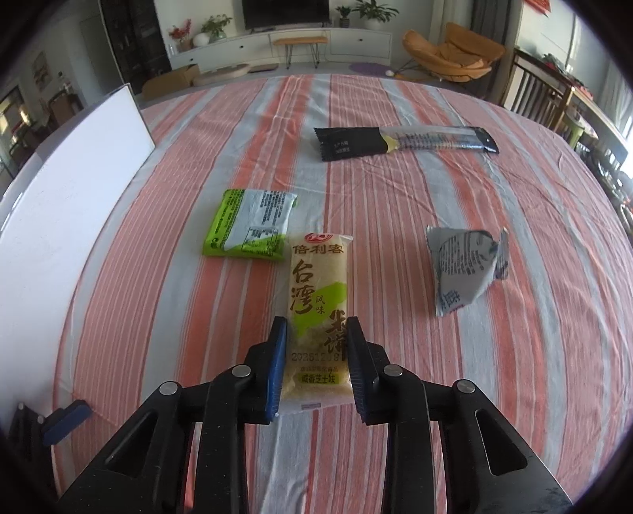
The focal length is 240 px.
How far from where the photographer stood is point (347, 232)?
157mm

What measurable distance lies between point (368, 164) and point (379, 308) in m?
0.124

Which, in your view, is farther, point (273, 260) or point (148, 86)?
point (148, 86)

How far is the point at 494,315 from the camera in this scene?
122mm

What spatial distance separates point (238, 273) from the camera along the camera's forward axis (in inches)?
5.72

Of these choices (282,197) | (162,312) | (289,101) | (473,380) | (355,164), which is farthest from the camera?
(289,101)

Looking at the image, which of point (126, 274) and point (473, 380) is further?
point (126, 274)

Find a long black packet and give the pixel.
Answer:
[404, 143]

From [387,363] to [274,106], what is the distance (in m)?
0.305

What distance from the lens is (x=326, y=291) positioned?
11.8 cm

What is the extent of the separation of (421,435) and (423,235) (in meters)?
0.133

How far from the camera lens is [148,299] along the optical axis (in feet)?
0.452

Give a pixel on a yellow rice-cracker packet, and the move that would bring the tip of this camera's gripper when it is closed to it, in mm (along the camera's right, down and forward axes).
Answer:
(319, 293), offset (2, -21, -11)

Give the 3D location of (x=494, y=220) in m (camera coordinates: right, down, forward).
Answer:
(0.150, -0.034, 0.159)

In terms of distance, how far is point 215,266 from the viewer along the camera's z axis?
0.487 feet

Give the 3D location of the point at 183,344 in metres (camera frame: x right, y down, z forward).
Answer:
(-0.076, 0.049, 0.123)

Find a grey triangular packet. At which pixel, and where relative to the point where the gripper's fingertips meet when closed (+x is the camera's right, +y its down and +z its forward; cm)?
[463, 265], offset (7.8, -3.5, -1.8)

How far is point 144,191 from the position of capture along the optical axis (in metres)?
0.195

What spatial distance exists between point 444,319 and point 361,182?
4.60 inches

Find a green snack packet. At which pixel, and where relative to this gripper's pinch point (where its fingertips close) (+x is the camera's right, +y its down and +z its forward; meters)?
(249,225), offset (-0.041, -0.059, 0.019)

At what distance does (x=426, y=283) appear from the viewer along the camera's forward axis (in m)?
0.136
